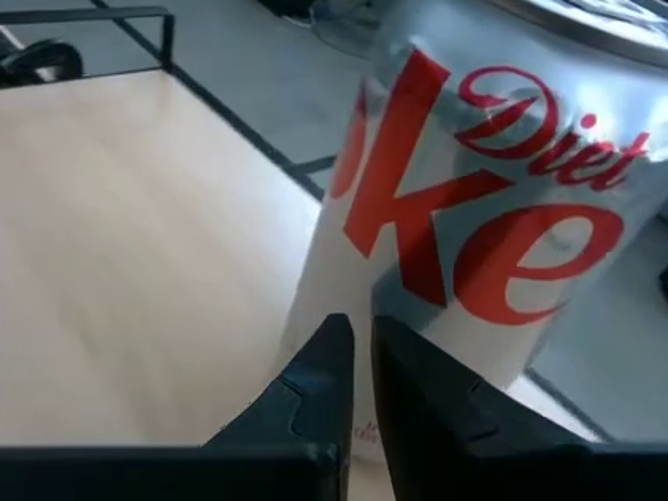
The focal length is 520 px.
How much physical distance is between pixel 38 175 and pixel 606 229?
0.204 meters

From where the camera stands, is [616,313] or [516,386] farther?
[616,313]

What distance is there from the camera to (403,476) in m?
0.082

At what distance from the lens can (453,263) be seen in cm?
10.0

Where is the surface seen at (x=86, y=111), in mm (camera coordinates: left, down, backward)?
(120, -67, -247)

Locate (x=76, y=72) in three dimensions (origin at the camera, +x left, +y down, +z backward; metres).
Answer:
(0.268, -0.186, -0.533)

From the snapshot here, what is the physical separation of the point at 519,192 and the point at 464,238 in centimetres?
1.3

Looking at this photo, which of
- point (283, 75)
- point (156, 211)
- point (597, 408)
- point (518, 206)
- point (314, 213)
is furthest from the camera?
point (283, 75)

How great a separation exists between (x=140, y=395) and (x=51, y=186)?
0.341ft

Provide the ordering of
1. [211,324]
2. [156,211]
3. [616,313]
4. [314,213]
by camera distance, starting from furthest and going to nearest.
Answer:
[616,313] > [314,213] > [156,211] > [211,324]

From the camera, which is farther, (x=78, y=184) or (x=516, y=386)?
(x=78, y=184)

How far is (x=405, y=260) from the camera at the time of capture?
0.105 meters

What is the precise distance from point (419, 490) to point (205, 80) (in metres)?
2.512

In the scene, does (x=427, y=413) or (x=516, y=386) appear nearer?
(x=427, y=413)

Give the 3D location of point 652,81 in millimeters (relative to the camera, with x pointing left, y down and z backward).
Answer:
(-52, -28, -85)

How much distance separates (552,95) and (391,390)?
0.179 ft

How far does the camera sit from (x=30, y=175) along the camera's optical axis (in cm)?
20.4

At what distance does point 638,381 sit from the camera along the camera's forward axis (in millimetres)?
1638

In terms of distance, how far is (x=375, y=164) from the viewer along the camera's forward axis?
0.339ft

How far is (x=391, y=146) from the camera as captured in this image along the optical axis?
9.9 centimetres

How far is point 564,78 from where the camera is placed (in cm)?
8.3

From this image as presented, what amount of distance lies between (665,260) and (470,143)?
2534mm

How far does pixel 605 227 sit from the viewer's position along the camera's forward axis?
92mm
